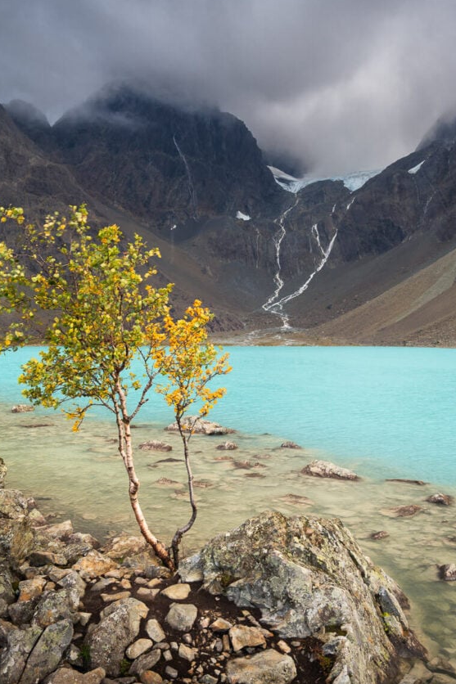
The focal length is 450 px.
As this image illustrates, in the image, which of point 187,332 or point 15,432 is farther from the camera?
point 15,432

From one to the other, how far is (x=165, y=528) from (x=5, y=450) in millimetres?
16981

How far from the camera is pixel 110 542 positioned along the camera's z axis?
548 inches

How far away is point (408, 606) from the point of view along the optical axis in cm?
1170

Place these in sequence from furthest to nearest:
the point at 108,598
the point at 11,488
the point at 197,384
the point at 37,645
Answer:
1. the point at 11,488
2. the point at 197,384
3. the point at 108,598
4. the point at 37,645

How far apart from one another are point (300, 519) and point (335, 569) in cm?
135

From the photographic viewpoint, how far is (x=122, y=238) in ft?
36.1

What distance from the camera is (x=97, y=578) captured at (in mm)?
9611

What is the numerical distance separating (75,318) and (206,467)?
16.6 m

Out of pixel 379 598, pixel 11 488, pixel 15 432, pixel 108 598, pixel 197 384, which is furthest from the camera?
pixel 15 432

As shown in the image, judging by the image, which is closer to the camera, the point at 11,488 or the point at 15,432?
the point at 11,488

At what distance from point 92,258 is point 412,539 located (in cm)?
1438

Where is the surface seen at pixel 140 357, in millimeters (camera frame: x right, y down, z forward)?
(-2601, 471, 13310)

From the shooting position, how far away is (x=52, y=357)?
11082 millimetres

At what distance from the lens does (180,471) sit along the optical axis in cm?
2418

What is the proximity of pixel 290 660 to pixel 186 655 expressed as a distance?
171cm

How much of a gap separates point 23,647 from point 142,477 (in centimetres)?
1625

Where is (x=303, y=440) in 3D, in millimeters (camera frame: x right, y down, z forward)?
(5777, 7666, 34720)

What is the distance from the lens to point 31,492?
68.8 ft

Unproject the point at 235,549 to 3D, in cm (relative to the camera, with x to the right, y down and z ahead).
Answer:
(15, 450, 961)

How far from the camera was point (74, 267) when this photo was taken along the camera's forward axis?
1072 cm

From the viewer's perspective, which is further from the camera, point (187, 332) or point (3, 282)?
point (187, 332)

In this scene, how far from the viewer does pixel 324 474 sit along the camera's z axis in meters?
24.1
